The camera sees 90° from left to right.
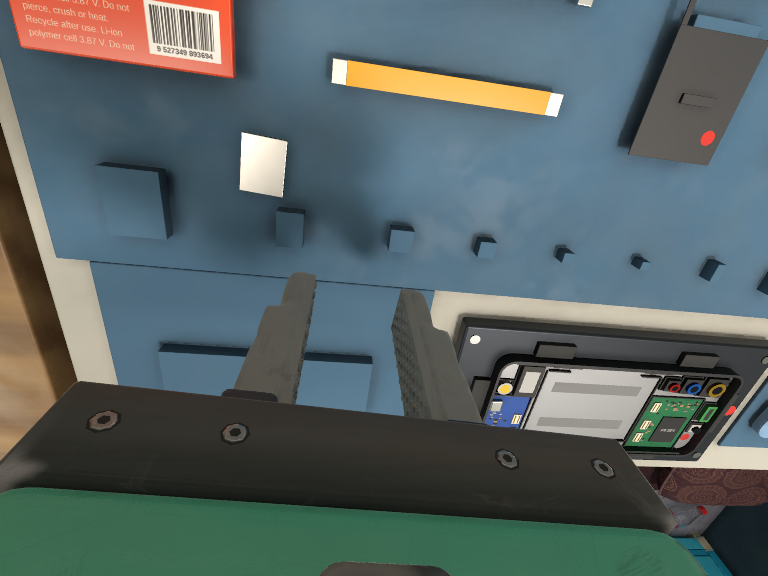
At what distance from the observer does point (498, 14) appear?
0.520 feet

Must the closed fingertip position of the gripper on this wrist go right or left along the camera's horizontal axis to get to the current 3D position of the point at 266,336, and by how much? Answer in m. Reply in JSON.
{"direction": "left", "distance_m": 0.022}

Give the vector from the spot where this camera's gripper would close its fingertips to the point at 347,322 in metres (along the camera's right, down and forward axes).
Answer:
(-0.009, 0.014, 0.059)

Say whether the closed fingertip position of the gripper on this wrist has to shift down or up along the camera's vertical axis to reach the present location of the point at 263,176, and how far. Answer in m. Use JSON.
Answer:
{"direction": "up", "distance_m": 0.057}

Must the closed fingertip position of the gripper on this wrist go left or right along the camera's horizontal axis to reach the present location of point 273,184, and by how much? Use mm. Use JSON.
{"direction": "left", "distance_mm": 40}

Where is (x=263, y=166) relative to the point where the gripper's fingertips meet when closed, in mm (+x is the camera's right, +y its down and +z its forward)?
(-43, -61, 13)

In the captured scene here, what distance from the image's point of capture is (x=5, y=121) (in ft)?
0.545

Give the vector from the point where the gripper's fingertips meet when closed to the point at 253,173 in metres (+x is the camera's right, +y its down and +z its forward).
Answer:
(-0.048, -0.059, 0.014)

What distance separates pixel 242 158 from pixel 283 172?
1.9cm

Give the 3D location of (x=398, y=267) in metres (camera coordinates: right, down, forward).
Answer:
(0.008, -0.011, 0.209)

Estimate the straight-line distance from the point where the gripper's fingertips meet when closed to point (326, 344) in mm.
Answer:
74

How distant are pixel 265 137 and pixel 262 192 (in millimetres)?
25

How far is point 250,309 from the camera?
215 millimetres

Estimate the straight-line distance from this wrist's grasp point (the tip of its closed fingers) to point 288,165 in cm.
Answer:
7.2

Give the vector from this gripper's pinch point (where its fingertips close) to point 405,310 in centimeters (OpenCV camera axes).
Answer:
(2.0, 0.3, -1.7)

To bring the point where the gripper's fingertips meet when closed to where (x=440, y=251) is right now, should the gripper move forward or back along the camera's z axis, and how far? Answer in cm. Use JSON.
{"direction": "forward", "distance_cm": 4.2}

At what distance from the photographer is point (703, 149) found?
182mm

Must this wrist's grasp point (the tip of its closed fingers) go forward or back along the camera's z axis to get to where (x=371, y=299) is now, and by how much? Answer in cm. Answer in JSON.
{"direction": "forward", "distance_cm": 5.3}

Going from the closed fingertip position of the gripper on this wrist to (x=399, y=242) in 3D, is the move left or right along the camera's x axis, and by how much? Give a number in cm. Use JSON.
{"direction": "right", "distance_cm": 2.0}

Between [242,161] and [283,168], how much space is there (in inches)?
0.72
